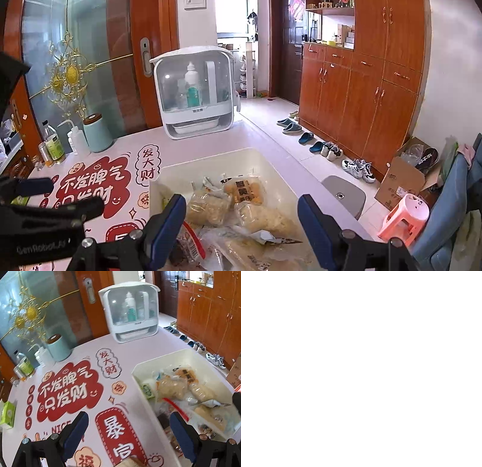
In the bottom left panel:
Give me the depth of pixel column 91, row 354. Measure in millimeters.
approximately 568 millimetres
i need the depth for the teal canister at column 58, row 347
Measure in millimeters.
approximately 528 millimetres
whats closer to the camera the squeeze bottle at column 41, row 356 or pixel column 69, row 387
pixel column 69, row 387
Camera distance of the white bin at column 167, row 356 in millimeters?
approximately 349 millimetres
Estimate the real-world distance between pixel column 82, row 355 and the squeeze bottle at column 41, row 356. Measure in millimeters.
approximately 237 millimetres
From the viewpoint of this shot, is pixel column 208, row 333 under 2000 millimetres away? True or false?
true
